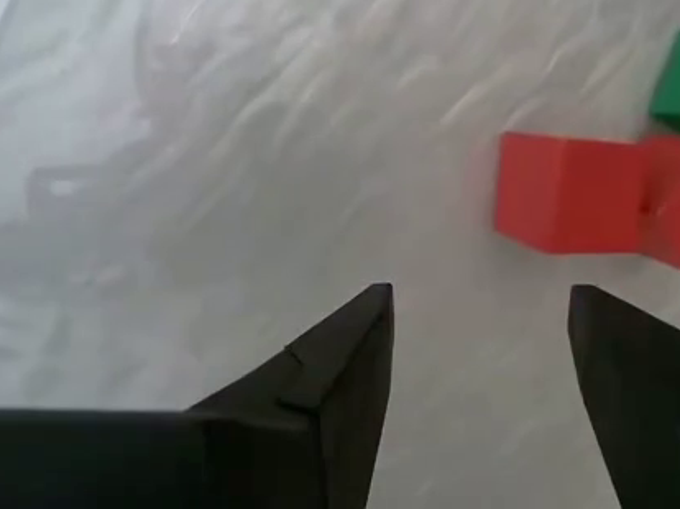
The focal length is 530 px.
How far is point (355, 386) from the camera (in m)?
0.076
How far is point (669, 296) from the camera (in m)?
0.207
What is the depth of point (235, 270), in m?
0.143
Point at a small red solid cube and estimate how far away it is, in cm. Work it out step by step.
Location: (570, 188)
Endpoints: (498, 190), (641, 202)
Size in the image = √((641 - 498)² + (202 - 190)²) = 144 px
True size ≈ 4.0 cm
Depth = focal length × true size / size in the image = 530 × 4.0 / 144 = 14.7 cm
